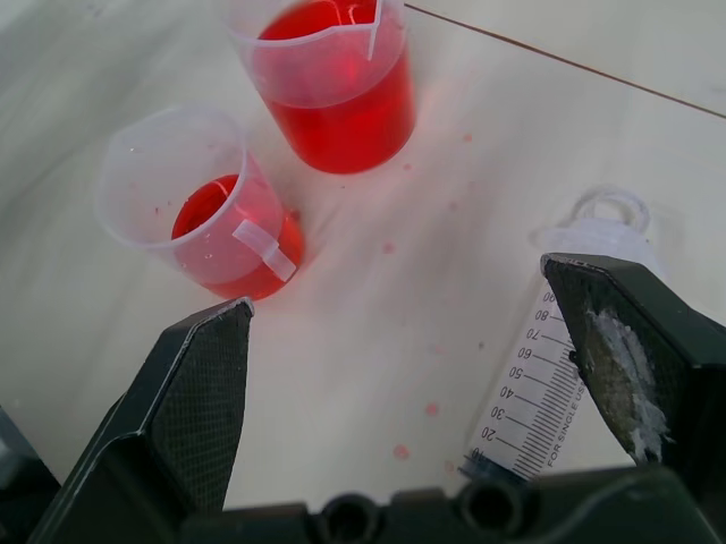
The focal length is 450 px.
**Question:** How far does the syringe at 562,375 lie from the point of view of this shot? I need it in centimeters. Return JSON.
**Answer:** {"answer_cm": 20.1}

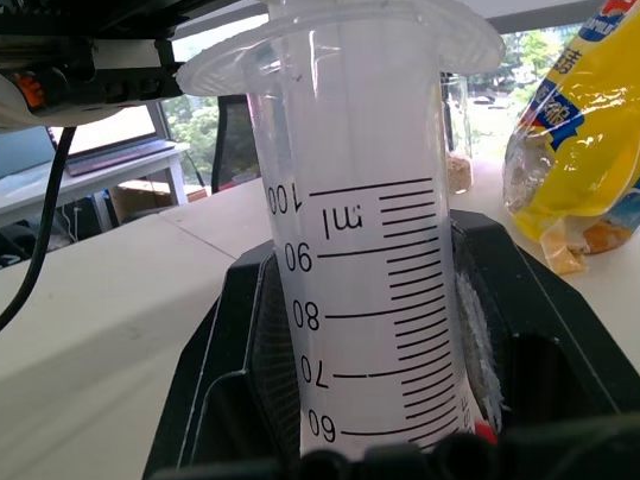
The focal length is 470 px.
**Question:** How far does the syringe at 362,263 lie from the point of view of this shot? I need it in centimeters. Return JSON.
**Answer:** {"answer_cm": 7.5}

